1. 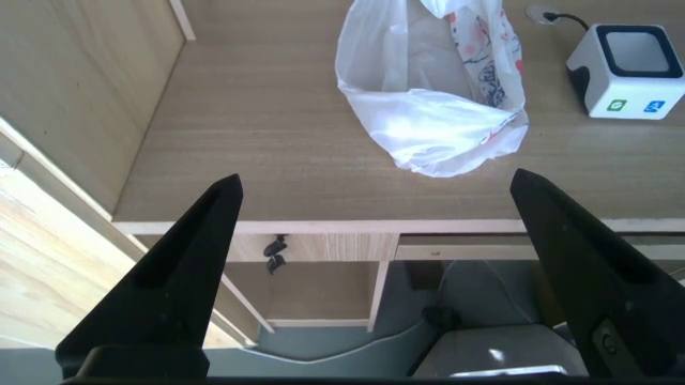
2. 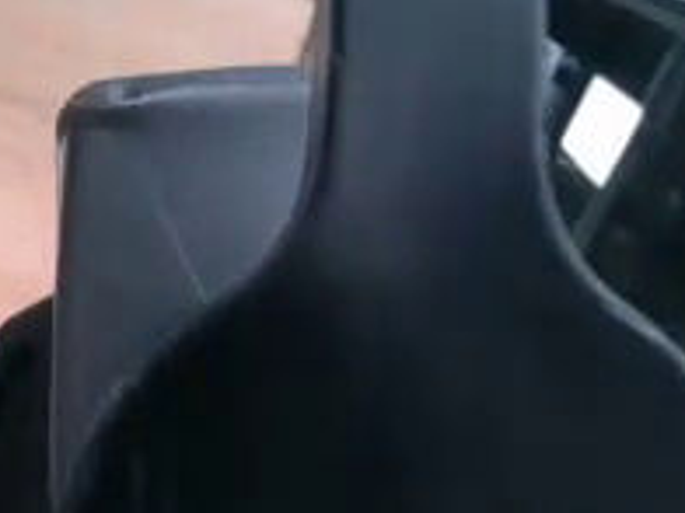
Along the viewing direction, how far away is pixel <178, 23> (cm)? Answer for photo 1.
~51.4 cm
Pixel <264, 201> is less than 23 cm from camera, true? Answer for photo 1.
no
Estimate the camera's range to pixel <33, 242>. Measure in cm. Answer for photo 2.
~71.5 cm
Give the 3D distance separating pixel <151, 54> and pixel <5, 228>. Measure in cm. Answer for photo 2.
~14.2 cm
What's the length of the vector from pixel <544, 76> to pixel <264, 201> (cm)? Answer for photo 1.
~42.1 cm
